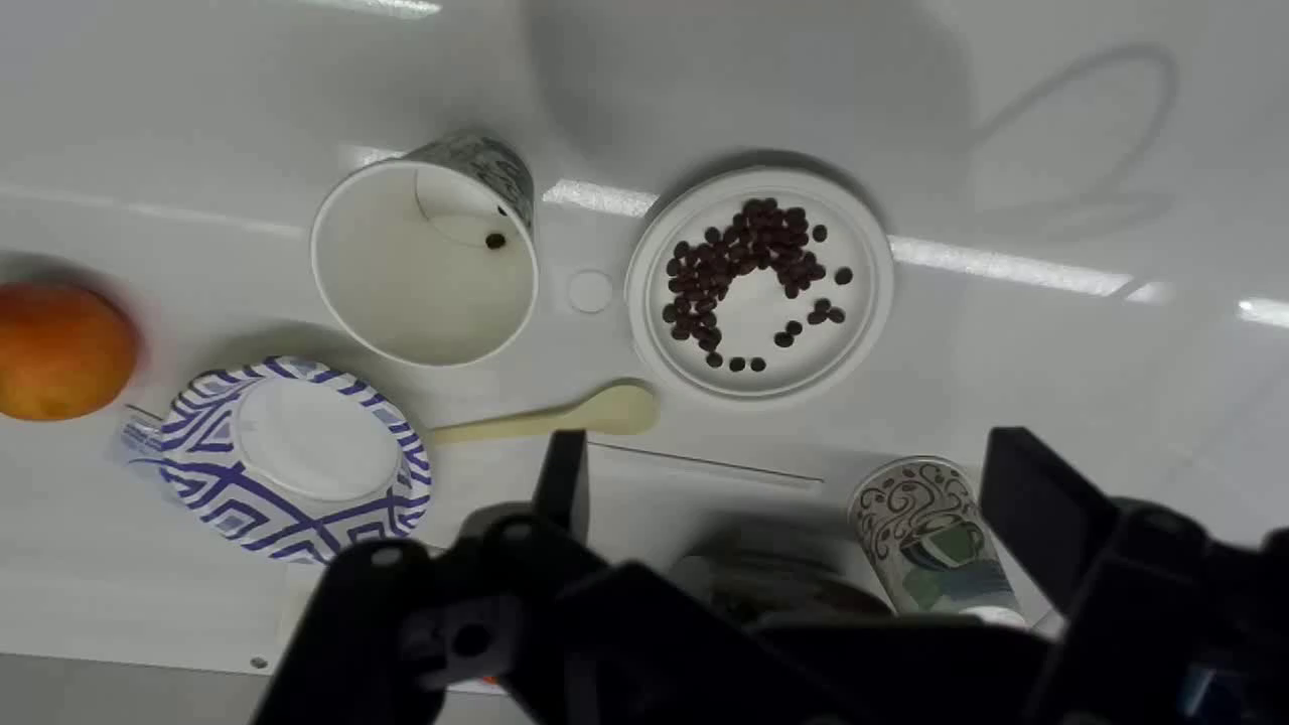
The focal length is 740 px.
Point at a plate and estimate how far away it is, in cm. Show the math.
Pixel: (877, 285)
Endpoints: (625, 285), (893, 285)
Apparent size = 893 - 625 = 268 px
True size ~ 15.1 cm
Distance from the camera = focal length * true size / apparent size = 740 * 15.1 / 268 = 41.7 cm
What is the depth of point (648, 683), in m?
0.08
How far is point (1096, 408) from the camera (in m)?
0.47
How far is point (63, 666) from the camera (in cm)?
55.9
